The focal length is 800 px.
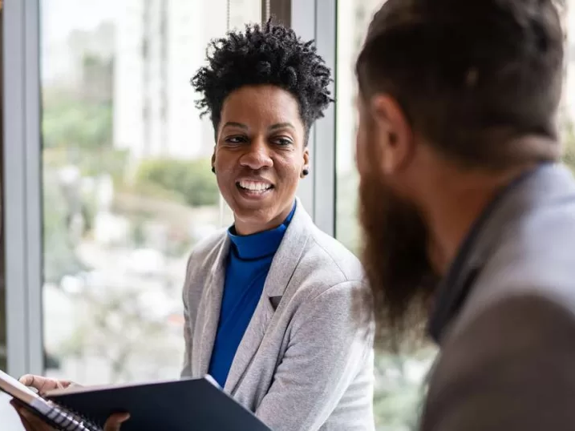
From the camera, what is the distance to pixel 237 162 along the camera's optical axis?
5.42 ft

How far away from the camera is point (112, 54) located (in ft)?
10.0

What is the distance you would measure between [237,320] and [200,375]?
146mm

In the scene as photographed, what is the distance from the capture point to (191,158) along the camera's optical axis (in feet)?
8.83

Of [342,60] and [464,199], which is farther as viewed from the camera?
[342,60]

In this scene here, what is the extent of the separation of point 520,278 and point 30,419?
0.99 metres

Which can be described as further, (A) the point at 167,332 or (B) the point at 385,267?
(A) the point at 167,332

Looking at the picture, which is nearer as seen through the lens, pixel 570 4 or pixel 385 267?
pixel 385 267

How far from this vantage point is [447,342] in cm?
71

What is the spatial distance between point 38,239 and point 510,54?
289 centimetres

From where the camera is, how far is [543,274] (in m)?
0.65

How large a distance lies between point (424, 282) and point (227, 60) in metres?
0.92

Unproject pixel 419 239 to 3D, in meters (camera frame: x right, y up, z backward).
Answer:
(0.15, -0.03, -0.91)

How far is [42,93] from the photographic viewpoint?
130 inches

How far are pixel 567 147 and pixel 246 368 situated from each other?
0.74m

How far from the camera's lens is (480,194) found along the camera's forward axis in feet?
2.57

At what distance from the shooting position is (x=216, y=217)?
2.64m

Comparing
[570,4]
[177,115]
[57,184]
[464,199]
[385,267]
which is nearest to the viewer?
[464,199]

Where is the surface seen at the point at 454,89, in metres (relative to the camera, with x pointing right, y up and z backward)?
(0.16, 0.12, -0.78)

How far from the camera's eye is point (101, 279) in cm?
320

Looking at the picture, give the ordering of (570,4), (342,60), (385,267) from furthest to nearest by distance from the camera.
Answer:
(342,60)
(570,4)
(385,267)

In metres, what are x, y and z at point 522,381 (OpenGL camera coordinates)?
(0.18, -0.13, -0.61)

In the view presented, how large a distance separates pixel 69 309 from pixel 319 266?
2.03 m
